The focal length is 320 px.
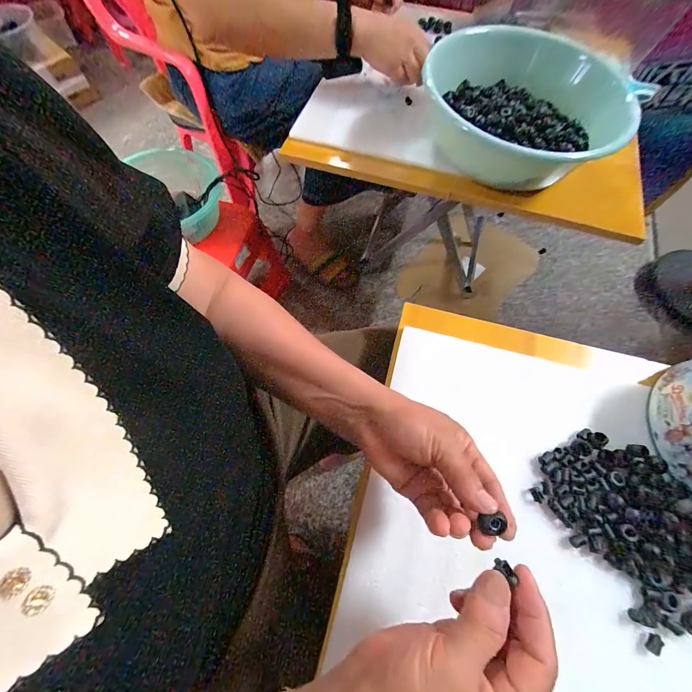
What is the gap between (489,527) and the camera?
211 millimetres

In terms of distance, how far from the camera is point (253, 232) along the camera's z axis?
0.94 meters

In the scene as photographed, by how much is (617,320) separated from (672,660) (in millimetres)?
1099

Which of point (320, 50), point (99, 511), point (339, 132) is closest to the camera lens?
point (99, 511)

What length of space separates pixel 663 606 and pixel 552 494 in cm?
11.3

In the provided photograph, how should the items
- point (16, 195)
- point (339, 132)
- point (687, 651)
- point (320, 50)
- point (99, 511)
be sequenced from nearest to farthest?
point (99, 511) < point (16, 195) < point (687, 651) < point (320, 50) < point (339, 132)

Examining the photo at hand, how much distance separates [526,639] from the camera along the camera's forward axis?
0.579 feet

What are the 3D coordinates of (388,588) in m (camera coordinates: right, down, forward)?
(0.038, 0.216, 0.286)

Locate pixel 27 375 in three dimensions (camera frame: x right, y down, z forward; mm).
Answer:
(-132, 12, 133)

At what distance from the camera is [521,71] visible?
0.60 metres

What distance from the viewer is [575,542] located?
0.30 meters

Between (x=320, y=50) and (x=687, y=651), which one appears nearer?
(x=687, y=651)

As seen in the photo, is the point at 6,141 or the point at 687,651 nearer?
the point at 6,141

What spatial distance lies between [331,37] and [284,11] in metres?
0.10

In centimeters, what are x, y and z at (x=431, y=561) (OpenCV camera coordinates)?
(7.8, 19.7, 29.4)

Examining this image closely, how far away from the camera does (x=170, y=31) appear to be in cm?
69.5

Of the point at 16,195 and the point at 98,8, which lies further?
the point at 98,8

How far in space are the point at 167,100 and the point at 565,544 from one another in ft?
3.94

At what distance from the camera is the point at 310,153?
1.872 ft

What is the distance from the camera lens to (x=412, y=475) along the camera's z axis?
0.25 meters

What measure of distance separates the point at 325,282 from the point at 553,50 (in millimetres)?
715

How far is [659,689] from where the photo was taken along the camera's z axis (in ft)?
0.86

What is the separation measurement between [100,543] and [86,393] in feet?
0.23
